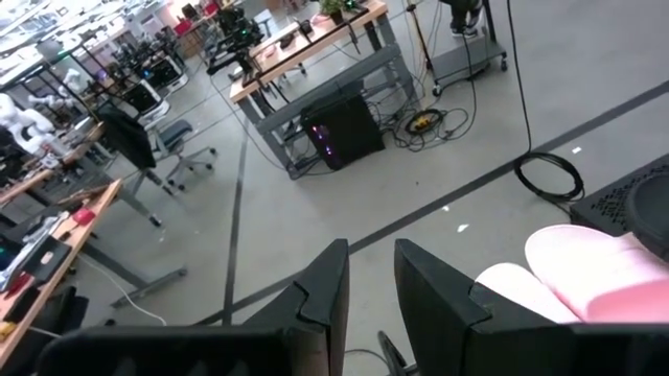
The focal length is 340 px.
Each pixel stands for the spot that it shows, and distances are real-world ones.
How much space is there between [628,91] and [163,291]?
3260 millimetres

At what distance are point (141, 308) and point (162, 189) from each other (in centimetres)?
184.3

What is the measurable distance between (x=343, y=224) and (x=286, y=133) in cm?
107.1

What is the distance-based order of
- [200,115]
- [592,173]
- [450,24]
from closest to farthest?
[592,173] → [450,24] → [200,115]

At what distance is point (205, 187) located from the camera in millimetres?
3519

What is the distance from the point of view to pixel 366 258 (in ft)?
6.115

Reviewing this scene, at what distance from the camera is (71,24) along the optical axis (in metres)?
4.191

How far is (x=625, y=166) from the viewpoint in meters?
1.524

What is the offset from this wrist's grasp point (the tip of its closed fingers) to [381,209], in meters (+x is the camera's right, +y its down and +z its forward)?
(0.259, 0.092, 1.979)

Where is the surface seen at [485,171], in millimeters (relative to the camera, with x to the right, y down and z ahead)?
(834, -110, 1897)

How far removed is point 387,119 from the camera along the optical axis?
2643mm

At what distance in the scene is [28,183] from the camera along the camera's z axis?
286.4 cm

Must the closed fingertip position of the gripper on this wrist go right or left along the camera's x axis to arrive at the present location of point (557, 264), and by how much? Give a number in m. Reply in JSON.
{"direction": "right", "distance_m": 0.230}

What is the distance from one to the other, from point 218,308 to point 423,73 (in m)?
2.324

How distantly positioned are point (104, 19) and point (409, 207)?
187.37 inches

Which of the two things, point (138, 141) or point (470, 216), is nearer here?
point (470, 216)

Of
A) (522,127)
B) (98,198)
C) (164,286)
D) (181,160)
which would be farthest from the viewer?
(181,160)

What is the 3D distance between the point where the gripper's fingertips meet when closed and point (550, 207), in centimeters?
174.5

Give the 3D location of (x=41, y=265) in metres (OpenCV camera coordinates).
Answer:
(-1.472, 0.370, 1.663)

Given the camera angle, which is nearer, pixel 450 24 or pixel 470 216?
pixel 470 216

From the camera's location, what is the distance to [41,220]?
230.3cm

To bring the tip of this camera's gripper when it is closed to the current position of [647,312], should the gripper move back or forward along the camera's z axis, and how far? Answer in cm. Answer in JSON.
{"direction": "forward", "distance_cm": 20.2}

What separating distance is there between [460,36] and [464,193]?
1928 millimetres

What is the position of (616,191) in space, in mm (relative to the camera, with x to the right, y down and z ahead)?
(724, 1, 868)

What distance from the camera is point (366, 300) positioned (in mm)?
1677

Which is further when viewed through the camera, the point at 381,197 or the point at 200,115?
the point at 200,115

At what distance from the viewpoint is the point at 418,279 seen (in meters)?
0.079
